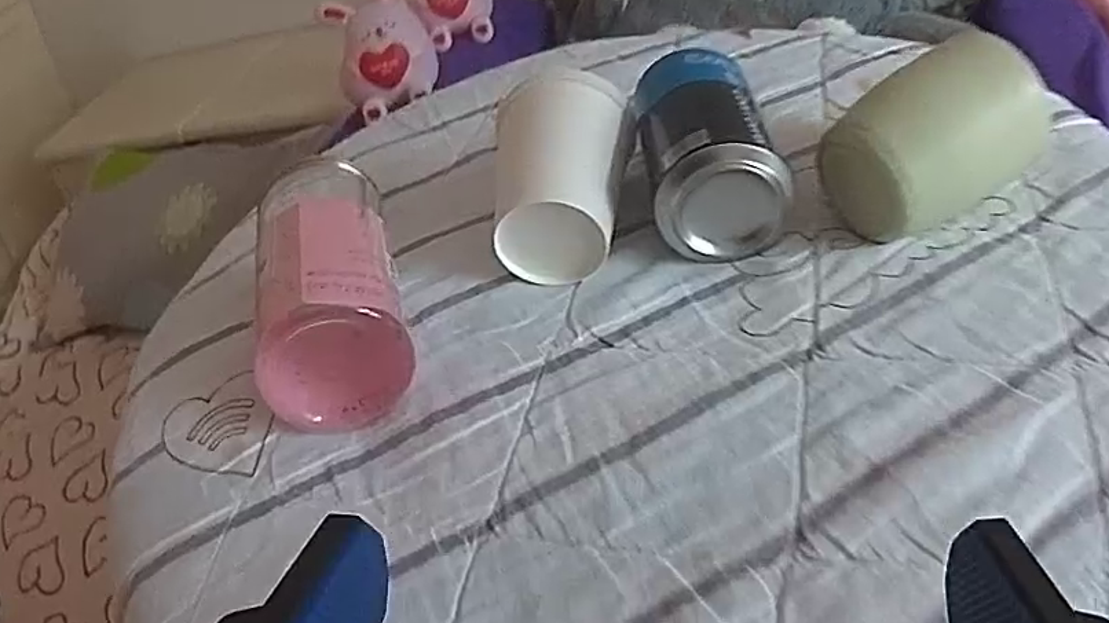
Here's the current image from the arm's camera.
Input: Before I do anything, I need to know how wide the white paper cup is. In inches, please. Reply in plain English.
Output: The breadth of the white paper cup is about 2.3 inches.
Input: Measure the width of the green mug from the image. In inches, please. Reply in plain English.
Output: The green mug is approximately 2.8 inches in width.
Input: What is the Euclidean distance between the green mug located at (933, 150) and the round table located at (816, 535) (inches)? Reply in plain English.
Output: Measured point to point, the green mug and the round table are 7.2 inches apart.
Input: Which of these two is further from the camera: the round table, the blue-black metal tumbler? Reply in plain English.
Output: Of the round table and the blue-black metal tumbler, the one sitting further away is the blue-black metal tumbler.
